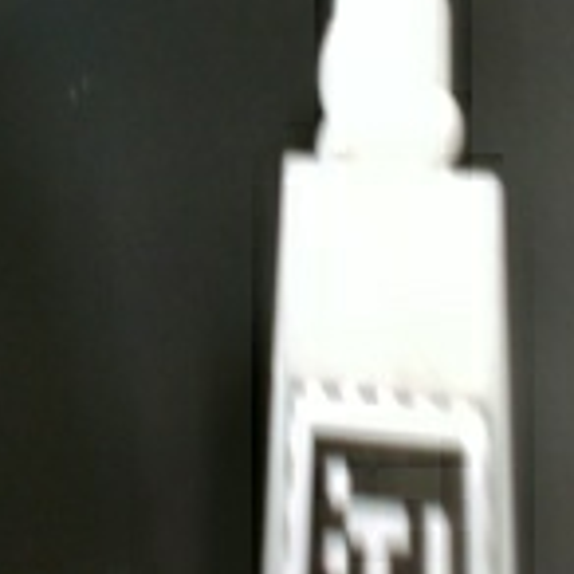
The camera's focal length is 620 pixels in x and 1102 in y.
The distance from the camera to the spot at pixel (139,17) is 132 mm.
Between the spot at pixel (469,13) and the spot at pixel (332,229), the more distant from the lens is the spot at pixel (469,13).
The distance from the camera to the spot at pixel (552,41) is 121 mm.
